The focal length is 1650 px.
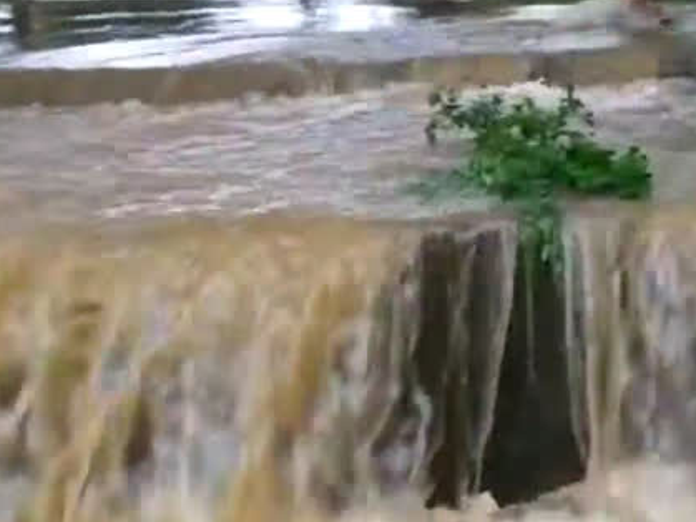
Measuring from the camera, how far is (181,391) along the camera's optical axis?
3.91 metres

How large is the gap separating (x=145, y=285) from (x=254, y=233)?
303 mm

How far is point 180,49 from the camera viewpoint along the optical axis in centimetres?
702

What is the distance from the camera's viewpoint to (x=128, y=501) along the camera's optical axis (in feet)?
12.8

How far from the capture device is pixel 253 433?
3.92 meters

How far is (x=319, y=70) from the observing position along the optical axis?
623cm

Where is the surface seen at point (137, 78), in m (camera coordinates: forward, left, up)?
(6.07, 0.78, 0.67)

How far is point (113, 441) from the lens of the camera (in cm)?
390

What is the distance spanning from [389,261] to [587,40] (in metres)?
3.26

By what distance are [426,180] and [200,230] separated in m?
0.76

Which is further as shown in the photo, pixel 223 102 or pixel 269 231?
pixel 223 102

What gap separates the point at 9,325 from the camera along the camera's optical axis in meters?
3.85

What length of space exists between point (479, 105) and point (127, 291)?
1427 mm

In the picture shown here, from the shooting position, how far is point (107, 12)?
31.2 feet

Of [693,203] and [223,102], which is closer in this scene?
[693,203]

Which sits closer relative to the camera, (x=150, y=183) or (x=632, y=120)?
(x=150, y=183)

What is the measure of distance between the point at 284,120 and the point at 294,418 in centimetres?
192

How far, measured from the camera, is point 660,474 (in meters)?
4.01

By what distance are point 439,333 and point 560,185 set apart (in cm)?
56

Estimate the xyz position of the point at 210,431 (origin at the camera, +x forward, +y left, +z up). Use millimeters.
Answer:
(3922, 326, -402)

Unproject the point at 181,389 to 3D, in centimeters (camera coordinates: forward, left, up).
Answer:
(391, 39, -30)
